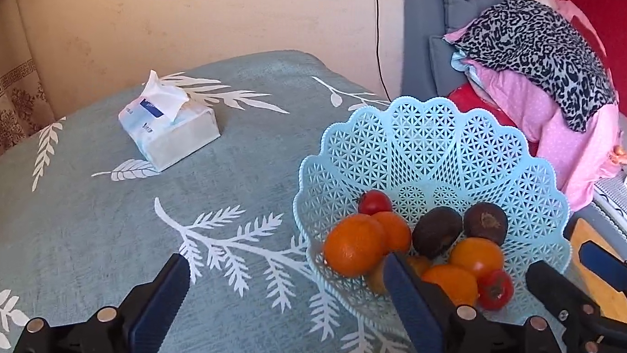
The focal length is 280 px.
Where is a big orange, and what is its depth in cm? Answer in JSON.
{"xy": [356, 241], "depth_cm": 15.4}
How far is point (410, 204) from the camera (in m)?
0.23
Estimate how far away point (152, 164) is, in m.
0.29
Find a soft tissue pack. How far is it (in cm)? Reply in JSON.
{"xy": [168, 125], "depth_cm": 28.4}
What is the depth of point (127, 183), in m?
0.29
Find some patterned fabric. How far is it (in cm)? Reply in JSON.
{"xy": [491, 39], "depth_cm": 96.3}
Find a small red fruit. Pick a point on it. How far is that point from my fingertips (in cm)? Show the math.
Where the fingertips would meet: pixel (285, 252), depth ≈ 13.1 cm
Small red fruit: pixel (374, 200), depth ≈ 20.7 cm
Forward = object depth − fingertip depth = 20.7 − 13.1 = 7.6 cm
Right of the fingertips ≈ 6.7 cm
Down from the fingertips ≈ -1.9 cm
Straight-line distance = √(forward² + right² + down²) = √(7.6² + 6.7² + (-1.9)²) = 10.3 cm
